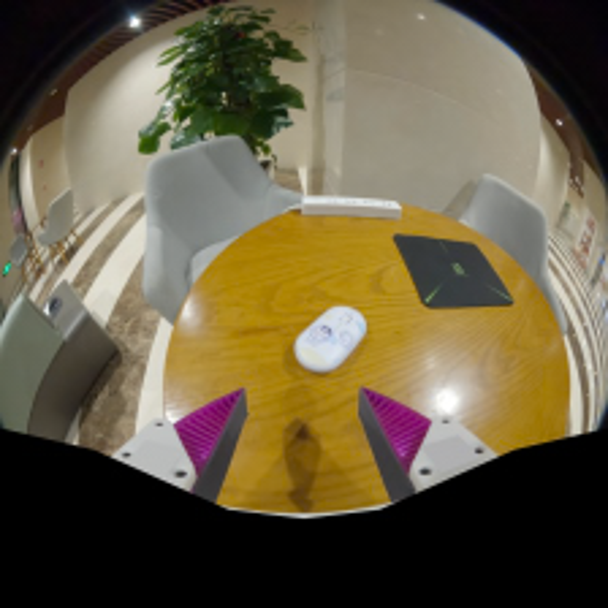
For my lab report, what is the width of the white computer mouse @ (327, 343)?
0.055 metres.
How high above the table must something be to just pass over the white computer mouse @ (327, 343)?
0.025 metres.
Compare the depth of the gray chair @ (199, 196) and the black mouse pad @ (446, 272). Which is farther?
The gray chair.
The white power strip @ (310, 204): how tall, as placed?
0.030 metres.
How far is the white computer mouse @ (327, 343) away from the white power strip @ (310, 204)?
0.350 metres.
